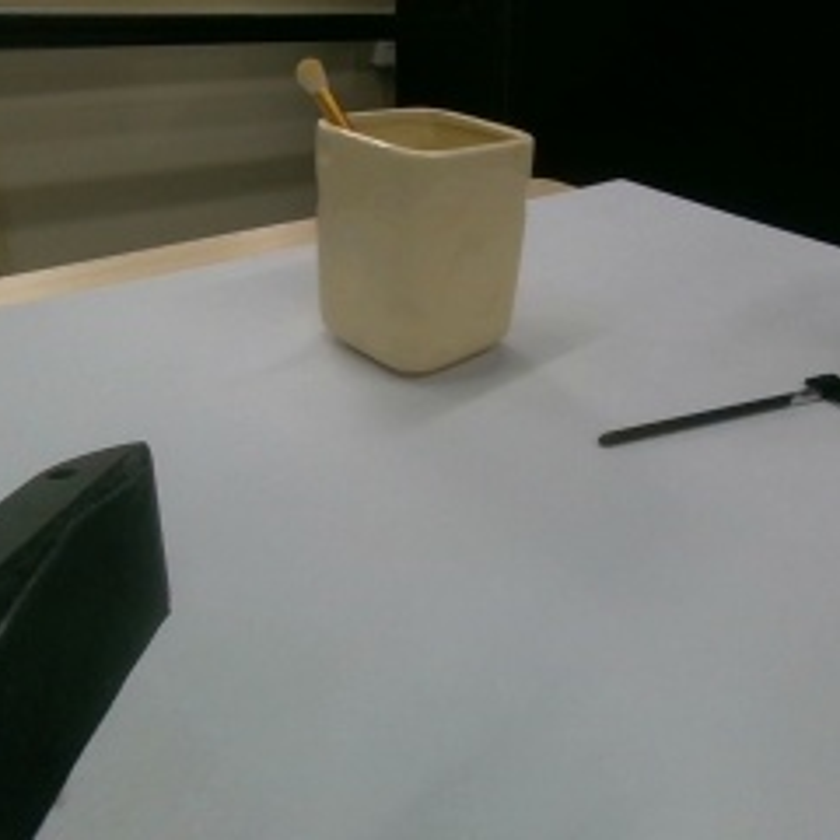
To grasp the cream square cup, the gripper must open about 10 cm.
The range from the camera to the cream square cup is 32 cm.
